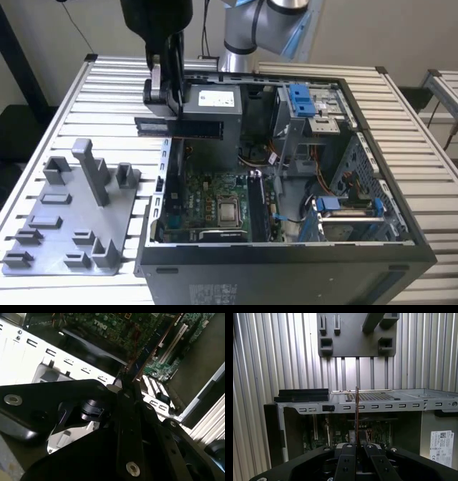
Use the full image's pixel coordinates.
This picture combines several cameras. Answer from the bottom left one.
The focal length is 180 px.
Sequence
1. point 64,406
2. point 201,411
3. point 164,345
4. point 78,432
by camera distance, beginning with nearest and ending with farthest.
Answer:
point 64,406
point 201,411
point 164,345
point 78,432

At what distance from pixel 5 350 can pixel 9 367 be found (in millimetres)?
38

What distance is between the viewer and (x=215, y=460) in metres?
0.478

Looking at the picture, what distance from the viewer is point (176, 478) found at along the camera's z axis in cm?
6.5

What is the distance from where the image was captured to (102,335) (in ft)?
1.123

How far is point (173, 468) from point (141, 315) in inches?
12.42

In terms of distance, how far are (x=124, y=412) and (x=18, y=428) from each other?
0.168 ft

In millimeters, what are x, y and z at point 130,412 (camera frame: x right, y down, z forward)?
(10, 9, 98)

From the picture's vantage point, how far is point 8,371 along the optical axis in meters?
0.398

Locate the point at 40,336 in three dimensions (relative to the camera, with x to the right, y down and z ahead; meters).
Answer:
(-0.084, -0.071, 0.205)

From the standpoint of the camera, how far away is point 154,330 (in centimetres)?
33.6

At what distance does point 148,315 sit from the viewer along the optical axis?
12.71 inches

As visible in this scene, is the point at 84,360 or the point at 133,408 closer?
the point at 133,408

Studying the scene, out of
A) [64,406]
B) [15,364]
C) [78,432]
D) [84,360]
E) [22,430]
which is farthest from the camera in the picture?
[78,432]

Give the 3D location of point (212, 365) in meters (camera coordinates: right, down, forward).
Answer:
(0.142, -0.045, 0.238)

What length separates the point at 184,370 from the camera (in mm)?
326

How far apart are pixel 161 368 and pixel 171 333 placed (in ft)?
0.243

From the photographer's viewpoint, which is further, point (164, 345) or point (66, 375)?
point (66, 375)

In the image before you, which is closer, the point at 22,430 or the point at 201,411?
the point at 22,430

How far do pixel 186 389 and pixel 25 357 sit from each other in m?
0.333

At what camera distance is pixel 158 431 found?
0.090 m

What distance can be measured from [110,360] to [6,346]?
0.890 ft

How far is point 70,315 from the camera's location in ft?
1.069
